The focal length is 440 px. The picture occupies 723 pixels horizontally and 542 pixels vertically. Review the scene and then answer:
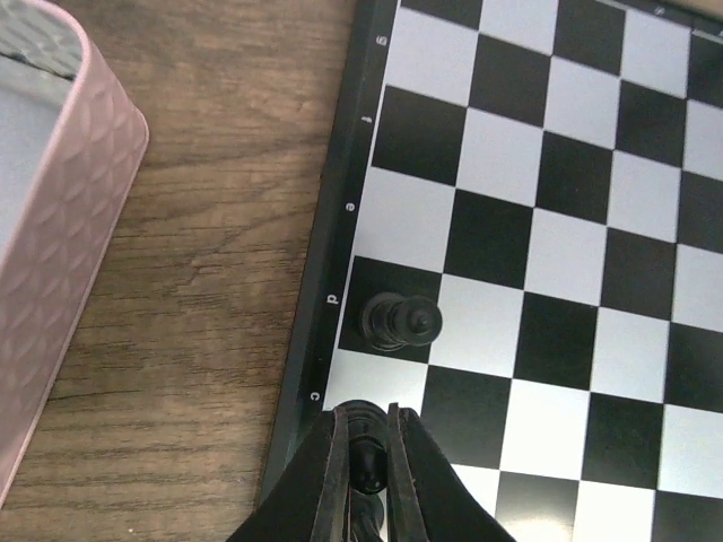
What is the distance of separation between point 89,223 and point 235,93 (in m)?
0.070

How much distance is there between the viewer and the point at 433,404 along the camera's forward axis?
149mm

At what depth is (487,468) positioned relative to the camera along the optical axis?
0.151 meters

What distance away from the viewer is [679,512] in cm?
16.3

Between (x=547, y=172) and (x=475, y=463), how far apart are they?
0.109m

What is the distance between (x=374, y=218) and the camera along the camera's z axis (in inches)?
5.98

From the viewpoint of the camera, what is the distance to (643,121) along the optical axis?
0.179m

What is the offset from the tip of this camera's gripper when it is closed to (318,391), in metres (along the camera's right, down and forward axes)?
(-0.016, 0.003, 0.047)

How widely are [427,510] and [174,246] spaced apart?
0.426 feet

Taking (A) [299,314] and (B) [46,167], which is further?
(A) [299,314]

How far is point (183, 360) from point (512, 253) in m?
0.122

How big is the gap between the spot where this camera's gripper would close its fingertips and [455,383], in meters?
0.064

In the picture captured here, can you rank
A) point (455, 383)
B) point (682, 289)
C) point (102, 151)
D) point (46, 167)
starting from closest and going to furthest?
point (46, 167) → point (102, 151) → point (455, 383) → point (682, 289)

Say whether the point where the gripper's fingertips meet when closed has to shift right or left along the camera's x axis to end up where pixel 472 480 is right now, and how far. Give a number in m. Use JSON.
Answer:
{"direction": "right", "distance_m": 0.036}

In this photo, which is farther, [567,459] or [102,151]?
[567,459]

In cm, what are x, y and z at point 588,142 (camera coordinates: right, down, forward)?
(8.7, -5.2, 17.2)

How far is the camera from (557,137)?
0.557ft

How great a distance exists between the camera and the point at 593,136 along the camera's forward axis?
17.3 centimetres

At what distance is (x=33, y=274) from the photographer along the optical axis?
0.111 metres

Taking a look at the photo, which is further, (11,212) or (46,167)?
(11,212)

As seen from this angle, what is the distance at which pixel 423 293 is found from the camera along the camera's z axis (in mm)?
152

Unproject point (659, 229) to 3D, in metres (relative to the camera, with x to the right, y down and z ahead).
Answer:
(0.117, -0.018, 0.174)

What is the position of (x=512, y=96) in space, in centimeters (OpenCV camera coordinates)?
(5.6, -6.8, 16.8)

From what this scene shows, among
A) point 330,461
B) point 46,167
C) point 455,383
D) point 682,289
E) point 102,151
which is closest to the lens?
point 330,461

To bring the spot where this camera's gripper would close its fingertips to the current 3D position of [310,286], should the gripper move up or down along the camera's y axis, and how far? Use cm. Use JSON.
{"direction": "up", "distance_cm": 3.1}

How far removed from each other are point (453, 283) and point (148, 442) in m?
0.116

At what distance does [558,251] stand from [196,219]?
133 millimetres
